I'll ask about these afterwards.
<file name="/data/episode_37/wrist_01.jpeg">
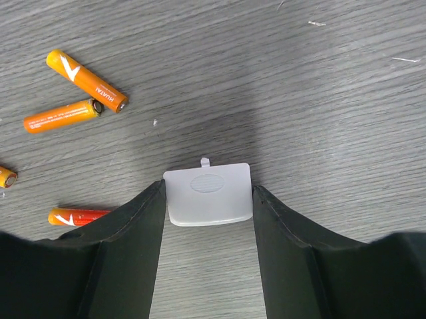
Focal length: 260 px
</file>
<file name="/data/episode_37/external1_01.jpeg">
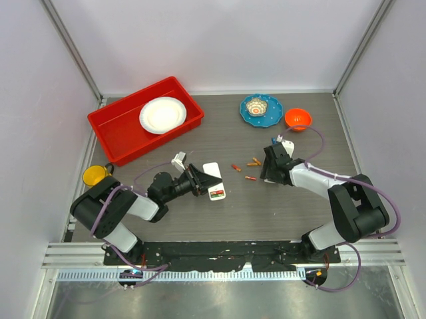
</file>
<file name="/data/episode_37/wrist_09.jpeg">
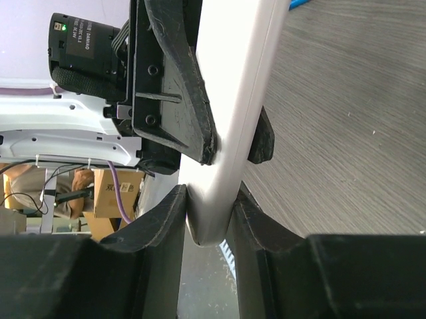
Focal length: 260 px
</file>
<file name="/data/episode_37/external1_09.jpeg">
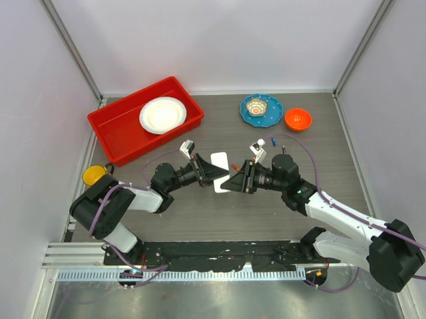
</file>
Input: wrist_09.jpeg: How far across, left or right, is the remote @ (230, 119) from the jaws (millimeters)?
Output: It's 9 mm to the right.
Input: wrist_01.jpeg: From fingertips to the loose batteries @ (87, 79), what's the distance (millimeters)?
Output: I estimate 87 mm.
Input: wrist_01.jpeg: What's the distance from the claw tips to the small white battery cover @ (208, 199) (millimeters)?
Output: The gap is 6 mm.
